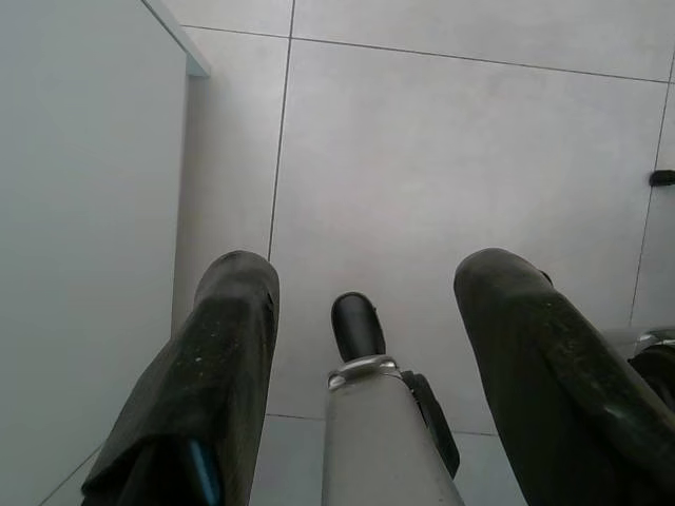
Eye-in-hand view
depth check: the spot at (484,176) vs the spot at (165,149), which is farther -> the spot at (484,176)
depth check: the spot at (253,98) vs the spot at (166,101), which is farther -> the spot at (253,98)
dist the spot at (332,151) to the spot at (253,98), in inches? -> about 5.5 in
